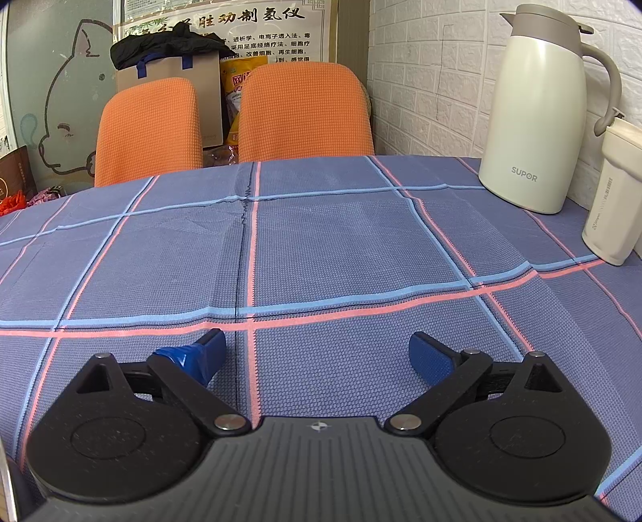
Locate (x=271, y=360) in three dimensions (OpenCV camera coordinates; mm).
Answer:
(-25, 50, 147)

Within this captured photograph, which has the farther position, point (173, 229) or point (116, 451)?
point (173, 229)

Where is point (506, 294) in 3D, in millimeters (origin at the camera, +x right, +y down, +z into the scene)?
(132, 23, 182)

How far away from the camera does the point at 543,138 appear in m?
0.244

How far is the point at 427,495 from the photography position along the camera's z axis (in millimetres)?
34

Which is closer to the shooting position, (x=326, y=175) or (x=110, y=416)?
(x=110, y=416)

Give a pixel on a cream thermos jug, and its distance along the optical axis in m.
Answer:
(533, 117), 0.240 m

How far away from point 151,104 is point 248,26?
23.32 inches

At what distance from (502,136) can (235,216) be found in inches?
12.28

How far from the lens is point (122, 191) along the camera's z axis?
0.332 metres

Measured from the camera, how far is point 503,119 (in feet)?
0.898

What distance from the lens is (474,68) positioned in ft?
1.519

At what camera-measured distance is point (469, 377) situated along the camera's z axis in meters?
0.073

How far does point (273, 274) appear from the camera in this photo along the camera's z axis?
20.3 centimetres

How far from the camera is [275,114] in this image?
73.0cm

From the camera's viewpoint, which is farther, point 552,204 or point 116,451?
point 552,204

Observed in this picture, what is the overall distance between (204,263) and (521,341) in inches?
8.84

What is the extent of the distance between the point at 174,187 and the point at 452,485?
1.242ft

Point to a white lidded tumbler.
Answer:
(611, 197)
